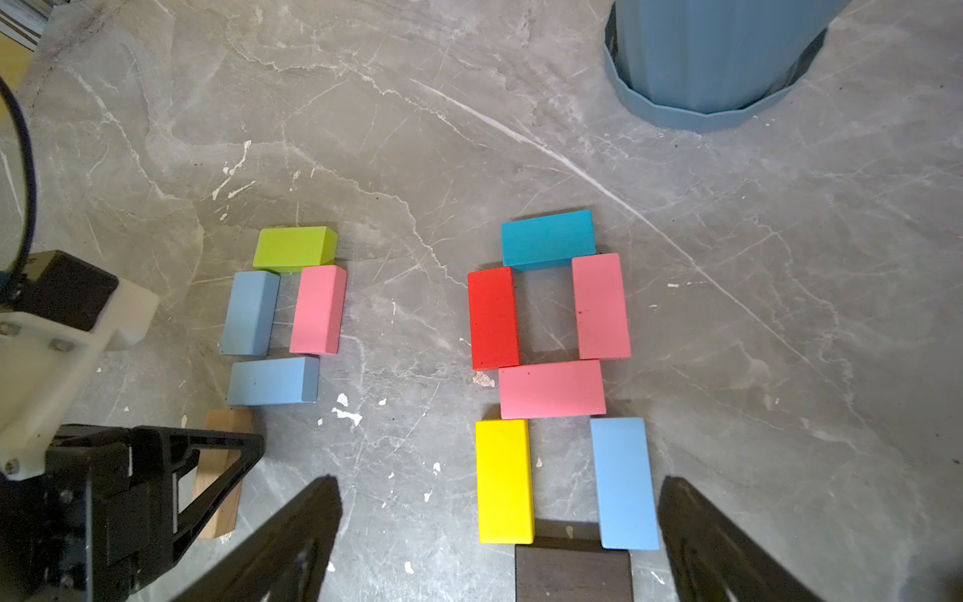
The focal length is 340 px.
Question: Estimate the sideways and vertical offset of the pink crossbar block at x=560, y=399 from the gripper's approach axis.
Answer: To line the gripper up with the pink crossbar block at x=560, y=399 in its own frame, it should move 3.8 cm right and 4.5 cm down.

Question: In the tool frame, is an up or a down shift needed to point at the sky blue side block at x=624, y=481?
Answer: For pointing at the sky blue side block at x=624, y=481, the required vertical shift in the tool frame is down.

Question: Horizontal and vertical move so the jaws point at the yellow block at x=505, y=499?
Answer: For the TCP to aim directly at the yellow block at x=505, y=499, the required in-plane correction is 0.6 cm right and 8.7 cm down.

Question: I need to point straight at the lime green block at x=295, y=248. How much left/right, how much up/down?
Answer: Aiming the tool tip at the lime green block at x=295, y=248 without moving forward requires 15.2 cm left and 0.7 cm up.

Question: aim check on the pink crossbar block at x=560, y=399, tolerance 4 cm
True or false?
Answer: false

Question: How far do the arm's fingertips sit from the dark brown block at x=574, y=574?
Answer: The distance from the fingertips to the dark brown block at x=574, y=574 is 12.0 cm.

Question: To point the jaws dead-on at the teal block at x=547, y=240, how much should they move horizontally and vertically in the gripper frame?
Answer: Relative to where the gripper currently aims, the teal block at x=547, y=240 lies 3.4 cm right and 2.4 cm up.

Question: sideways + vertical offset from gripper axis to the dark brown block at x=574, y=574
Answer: In the gripper's frame, pointing the fingers straight at the dark brown block at x=574, y=574 calls for a shift of 4.1 cm right and 10.6 cm down.

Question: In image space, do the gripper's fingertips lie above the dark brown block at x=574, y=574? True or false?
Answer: True.

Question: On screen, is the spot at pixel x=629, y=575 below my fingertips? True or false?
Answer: True.

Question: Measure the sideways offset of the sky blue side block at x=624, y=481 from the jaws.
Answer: The off-center distance of the sky blue side block at x=624, y=481 from the gripper centerline is 6.9 cm right.

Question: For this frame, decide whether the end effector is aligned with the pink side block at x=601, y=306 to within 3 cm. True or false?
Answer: false

